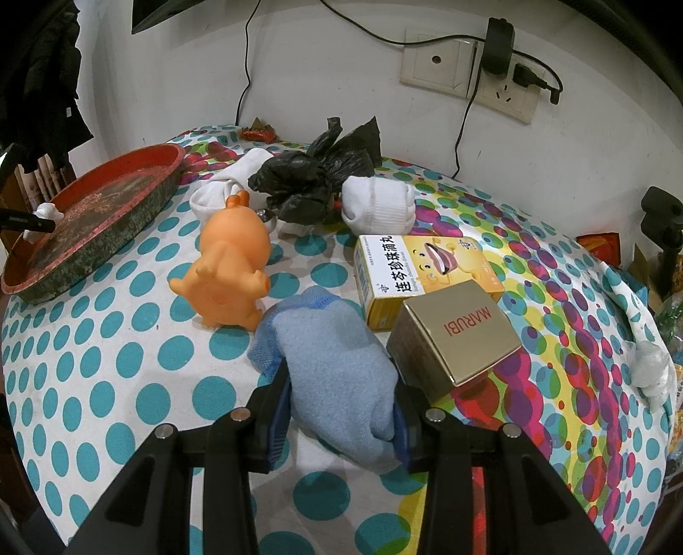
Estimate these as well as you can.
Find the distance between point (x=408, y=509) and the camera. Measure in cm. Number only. 8.6
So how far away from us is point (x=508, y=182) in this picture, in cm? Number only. 26.4
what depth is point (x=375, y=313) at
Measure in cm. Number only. 13.6
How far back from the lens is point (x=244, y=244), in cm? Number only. 13.4
